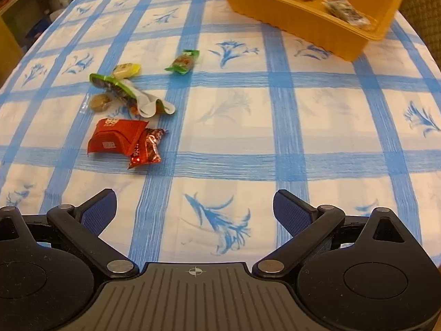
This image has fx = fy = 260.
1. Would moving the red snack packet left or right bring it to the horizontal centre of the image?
Right
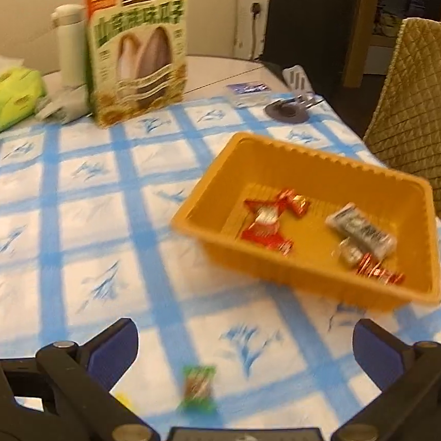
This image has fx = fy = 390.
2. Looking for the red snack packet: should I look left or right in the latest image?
Right
